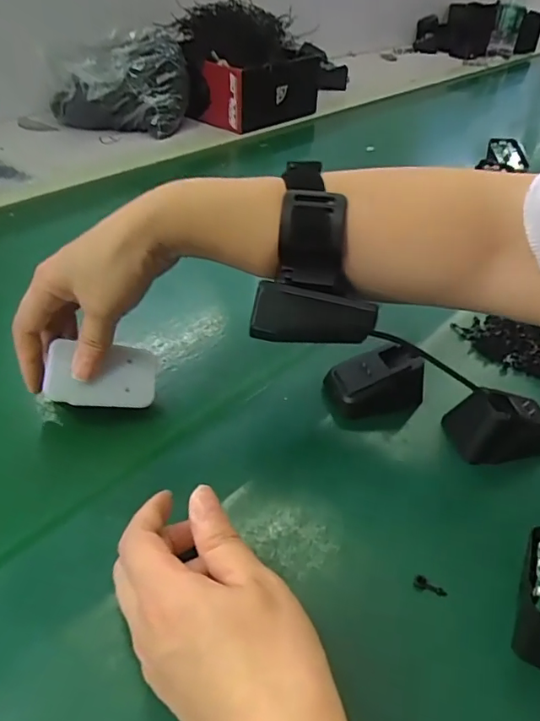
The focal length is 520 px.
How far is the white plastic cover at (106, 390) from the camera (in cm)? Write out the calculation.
Edge pixels: (44, 370), (155, 381)
True size ~ 7.3 cm
Apparent size = sqrt((155 - 44)**2 + (381 - 370)**2) = 112 px
Distance = focal length * true size / apparent size = 520 * 7.3 / 112 = 33.9 cm
